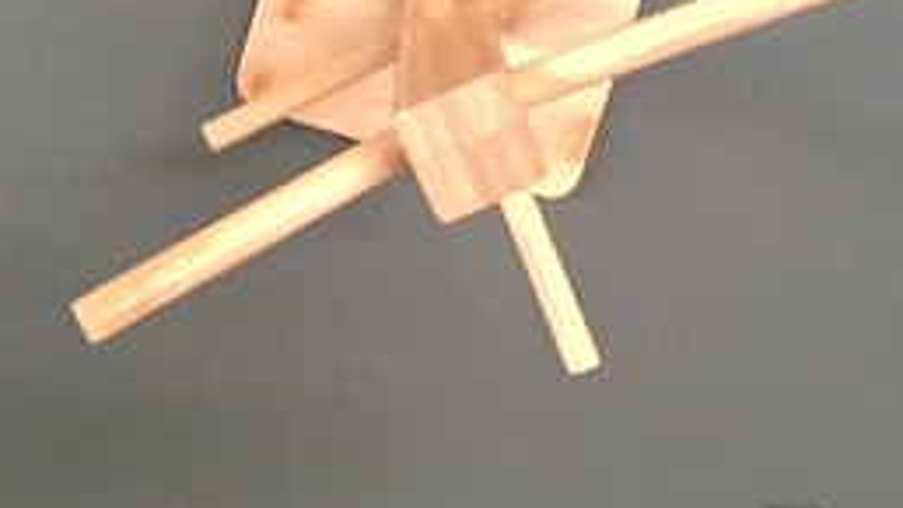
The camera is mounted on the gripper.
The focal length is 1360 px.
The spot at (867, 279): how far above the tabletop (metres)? 0.000
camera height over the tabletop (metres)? 0.607
